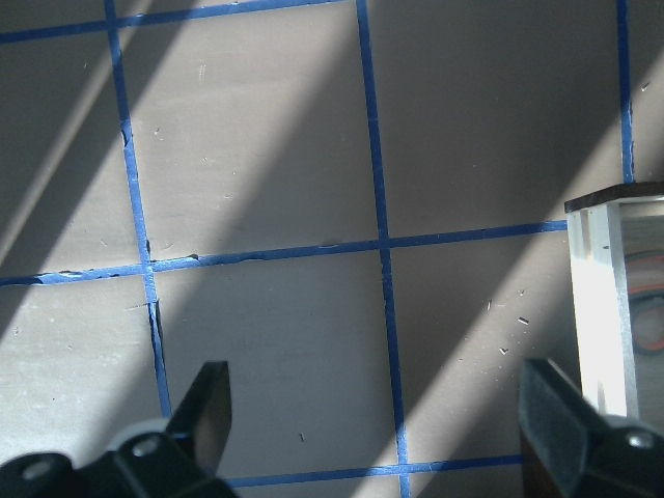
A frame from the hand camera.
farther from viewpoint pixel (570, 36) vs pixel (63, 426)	pixel (63, 426)
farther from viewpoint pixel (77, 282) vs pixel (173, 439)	pixel (77, 282)
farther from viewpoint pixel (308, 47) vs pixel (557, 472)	pixel (308, 47)
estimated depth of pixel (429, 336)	48 centimetres
